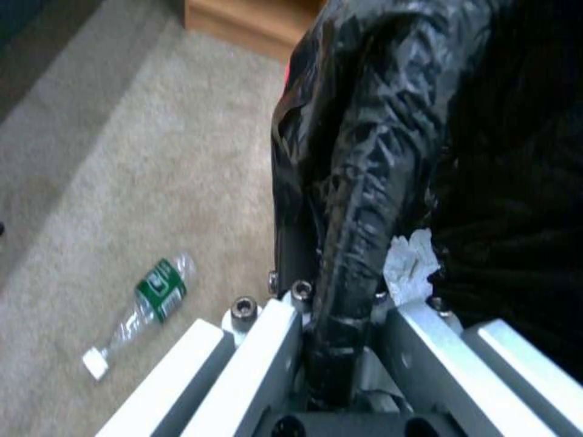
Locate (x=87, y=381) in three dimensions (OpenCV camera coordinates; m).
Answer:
(-0.284, 0.174, 0.417)

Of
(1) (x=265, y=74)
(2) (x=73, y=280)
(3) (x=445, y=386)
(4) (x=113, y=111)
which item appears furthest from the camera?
(1) (x=265, y=74)

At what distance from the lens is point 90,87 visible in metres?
0.66

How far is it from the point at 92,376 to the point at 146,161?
317 mm

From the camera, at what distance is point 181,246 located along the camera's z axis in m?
0.55

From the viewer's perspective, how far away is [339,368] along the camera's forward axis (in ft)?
0.33

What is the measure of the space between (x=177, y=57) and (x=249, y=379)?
82.4 centimetres

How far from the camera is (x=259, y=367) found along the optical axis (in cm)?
8.6

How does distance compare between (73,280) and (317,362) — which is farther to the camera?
(73,280)

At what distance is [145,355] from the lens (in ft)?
1.47

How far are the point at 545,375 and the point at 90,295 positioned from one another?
55.1 centimetres

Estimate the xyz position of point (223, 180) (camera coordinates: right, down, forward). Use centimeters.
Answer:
(-14.0, -5.9, 63.6)

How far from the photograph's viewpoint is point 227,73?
0.80 meters

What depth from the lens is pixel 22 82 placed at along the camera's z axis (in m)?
0.61

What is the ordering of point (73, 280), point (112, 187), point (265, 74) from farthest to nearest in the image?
1. point (265, 74)
2. point (112, 187)
3. point (73, 280)

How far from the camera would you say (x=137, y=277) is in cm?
50.2

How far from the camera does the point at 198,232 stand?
56.6cm

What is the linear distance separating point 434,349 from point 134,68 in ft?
2.66

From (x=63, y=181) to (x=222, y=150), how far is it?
11.87 inches

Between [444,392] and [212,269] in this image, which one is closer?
[444,392]

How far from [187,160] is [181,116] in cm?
10.5

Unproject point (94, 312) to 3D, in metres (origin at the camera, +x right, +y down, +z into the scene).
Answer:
(-0.303, 0.111, 0.461)

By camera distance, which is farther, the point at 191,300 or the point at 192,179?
the point at 192,179
